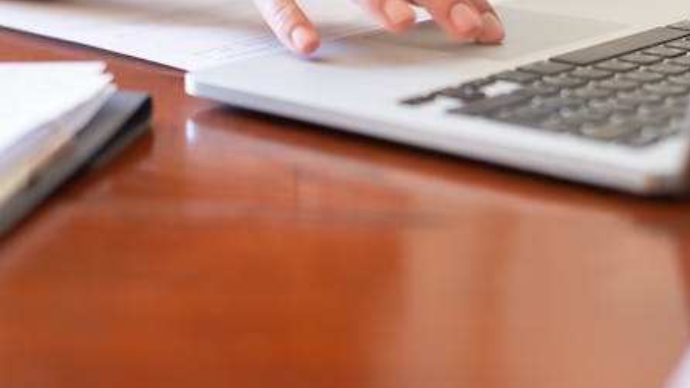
Along the camera's viewing axis, the laptop keyboard is 95.4 cm out.
The point at <447, 302> lies at a distance from the laptop key at <621, 45> of about 26.6 cm.
From the viewpoint, the trackpad at <515, 36> is farther than the point at <517, 299> by approximately 26.5 cm.
Comparing how far the point at <447, 302> and the point at <265, 138> are from the camera, the nearer is the point at <447, 302>.
The camera is separated from the laptop key at <621, 45> by 102.4 cm.
